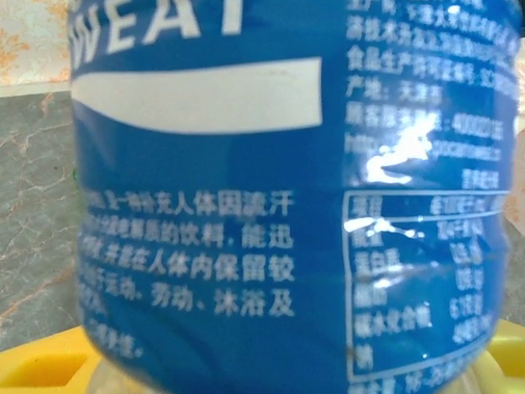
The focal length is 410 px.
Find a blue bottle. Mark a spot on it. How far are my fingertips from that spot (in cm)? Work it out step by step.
Where the fingertips would meet: at (288, 322), depth ≈ 9.4 cm
Blue bottle: at (298, 181), depth ≈ 5.4 cm
Ahead = object depth - fingertip depth = 5.4 - 9.4 = -4.0 cm
Right of the fingertips ≈ 0.1 cm
Down from the fingertips ≈ -3.3 cm
Distance = √(ahead² + right² + down²) = √((-4.0)² + 0.1² + (-3.3)²) = 5.2 cm
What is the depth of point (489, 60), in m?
0.063
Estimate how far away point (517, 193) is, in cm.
68.2
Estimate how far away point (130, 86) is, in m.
0.060
